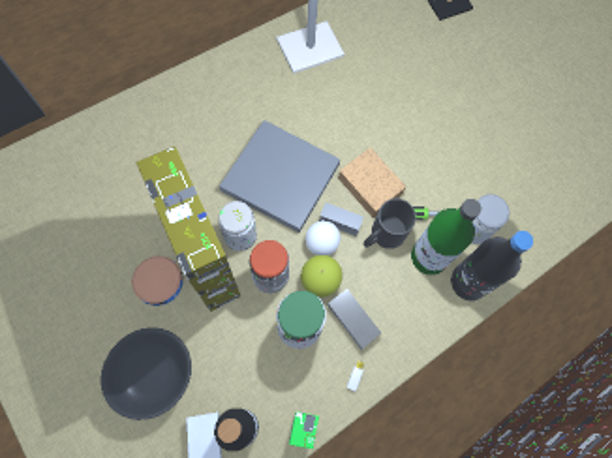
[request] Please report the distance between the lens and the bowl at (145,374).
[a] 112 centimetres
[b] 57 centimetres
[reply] [a]
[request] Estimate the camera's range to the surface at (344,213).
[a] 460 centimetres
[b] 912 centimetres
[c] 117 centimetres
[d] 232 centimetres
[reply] [c]
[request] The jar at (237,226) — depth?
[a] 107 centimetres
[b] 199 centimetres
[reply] [a]
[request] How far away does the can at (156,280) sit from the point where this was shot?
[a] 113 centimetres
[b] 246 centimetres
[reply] [a]
